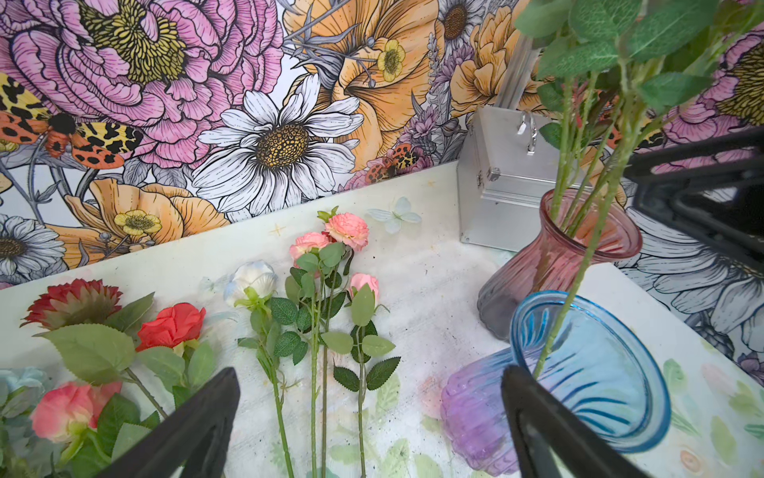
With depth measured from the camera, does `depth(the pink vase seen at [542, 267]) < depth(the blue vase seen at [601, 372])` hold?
no
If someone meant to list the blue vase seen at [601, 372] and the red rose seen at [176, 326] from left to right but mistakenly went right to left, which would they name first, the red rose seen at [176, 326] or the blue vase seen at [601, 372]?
the blue vase
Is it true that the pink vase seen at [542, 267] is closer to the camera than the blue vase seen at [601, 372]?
no
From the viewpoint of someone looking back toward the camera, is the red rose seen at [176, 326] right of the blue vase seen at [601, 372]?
yes
